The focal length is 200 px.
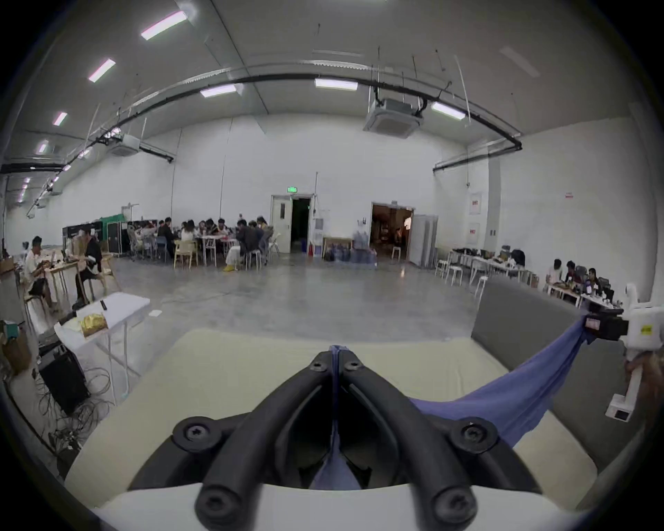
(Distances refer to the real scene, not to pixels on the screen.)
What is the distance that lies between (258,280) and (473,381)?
3737mm

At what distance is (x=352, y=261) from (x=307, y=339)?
445.5 centimetres

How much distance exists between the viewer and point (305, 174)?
620.2 cm

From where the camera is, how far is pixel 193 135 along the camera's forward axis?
5375 millimetres

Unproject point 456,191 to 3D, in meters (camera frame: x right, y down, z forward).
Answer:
(5.030, -3.023, 6.585)

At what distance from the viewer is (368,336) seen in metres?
2.104

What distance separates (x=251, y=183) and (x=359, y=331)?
20.169ft

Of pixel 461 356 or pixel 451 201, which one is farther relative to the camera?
pixel 451 201

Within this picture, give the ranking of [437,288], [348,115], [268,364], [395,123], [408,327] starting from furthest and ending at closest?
[348,115] → [437,288] → [395,123] → [408,327] → [268,364]

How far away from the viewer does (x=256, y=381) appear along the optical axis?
29.39 inches

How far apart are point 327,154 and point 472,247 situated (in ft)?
21.057

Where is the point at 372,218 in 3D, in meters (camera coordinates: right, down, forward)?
(1.480, -1.754, 7.063)

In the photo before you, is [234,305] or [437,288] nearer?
[234,305]

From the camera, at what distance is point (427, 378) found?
81.3 cm

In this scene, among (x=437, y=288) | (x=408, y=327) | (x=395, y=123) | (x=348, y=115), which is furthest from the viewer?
(x=348, y=115)

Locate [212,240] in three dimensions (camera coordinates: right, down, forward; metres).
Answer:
(-3.074, -0.667, 4.454)

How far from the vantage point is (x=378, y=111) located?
8.833 feet

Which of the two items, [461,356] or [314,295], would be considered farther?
[314,295]

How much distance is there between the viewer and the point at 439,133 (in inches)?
229.35

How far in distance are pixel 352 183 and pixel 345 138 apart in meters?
1.692

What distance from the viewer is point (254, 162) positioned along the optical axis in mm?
5949

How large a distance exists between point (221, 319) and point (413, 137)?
812.3 centimetres

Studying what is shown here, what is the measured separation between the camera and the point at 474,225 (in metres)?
6.278
